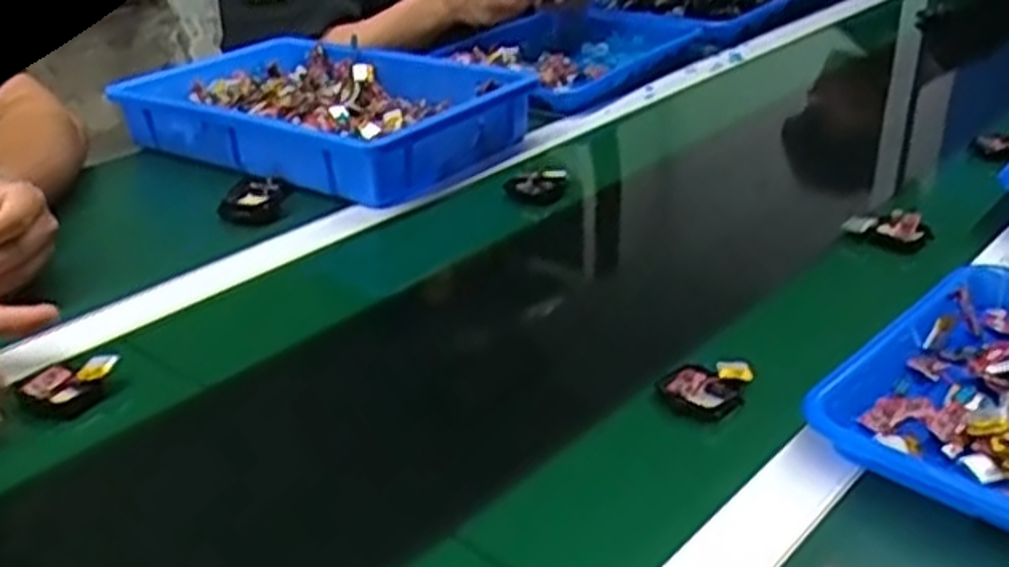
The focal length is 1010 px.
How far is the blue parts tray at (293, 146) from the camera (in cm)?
101.9
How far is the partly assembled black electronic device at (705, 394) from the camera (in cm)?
60.7
